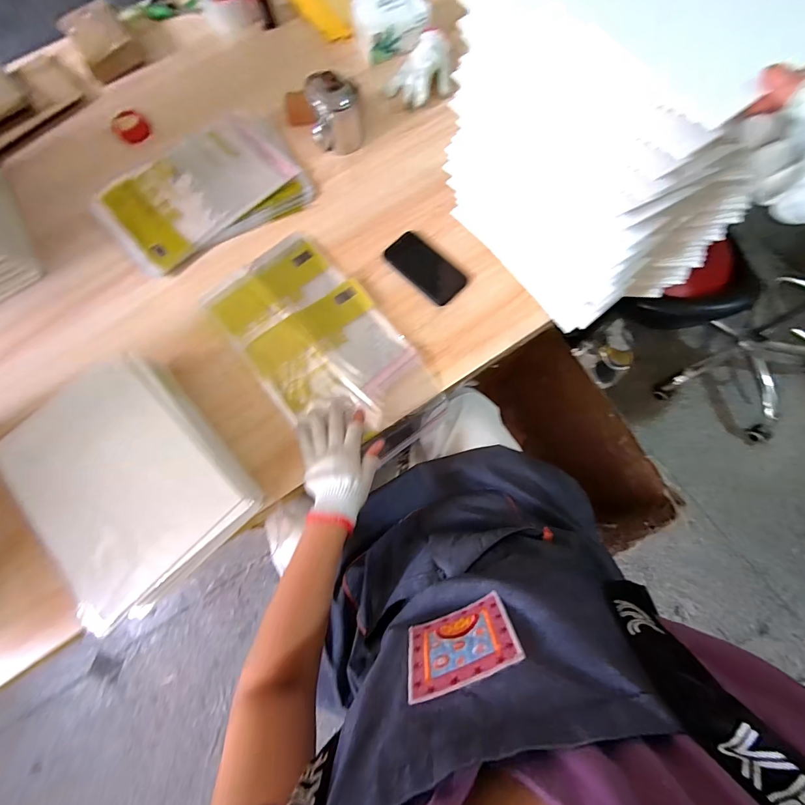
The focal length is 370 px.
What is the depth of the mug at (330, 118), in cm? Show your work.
Edges: (326, 70), (344, 154)
Real size ≈ 15.6 cm
Size in pixels = √((344 - 326)² + (154 - 70)²) = 86 px
Depth = focal length × real size / size in pixels = 370 × 15.6 / 86 = 67.1 cm
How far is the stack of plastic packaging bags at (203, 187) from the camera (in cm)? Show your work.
Edges: (116, 237), (290, 150)
Real size ≈ 36.5 cm
Size in pixels = √((290 - 116)² + (237 - 150)²) = 195 px
Depth = focal length × real size / size in pixels = 370 × 36.5 / 195 = 69.3 cm
